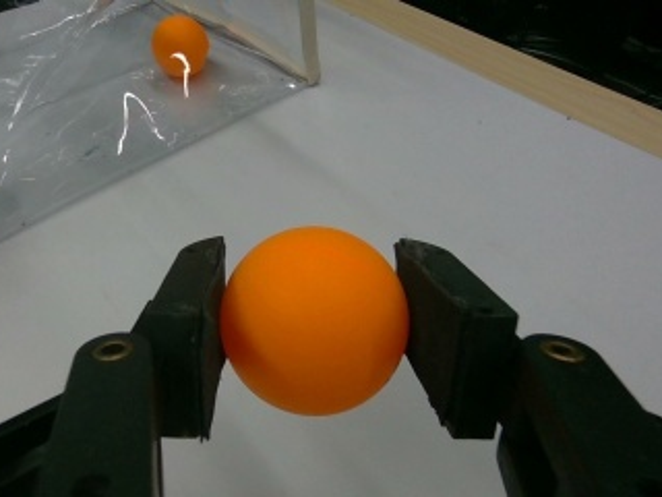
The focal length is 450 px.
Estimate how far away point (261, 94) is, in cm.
31.5
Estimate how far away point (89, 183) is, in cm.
25.8
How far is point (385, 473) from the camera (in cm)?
15.9
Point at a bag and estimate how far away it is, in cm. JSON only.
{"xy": [36, 104], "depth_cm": 30.9}
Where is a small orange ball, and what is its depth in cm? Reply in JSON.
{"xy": [178, 40], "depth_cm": 30.3}
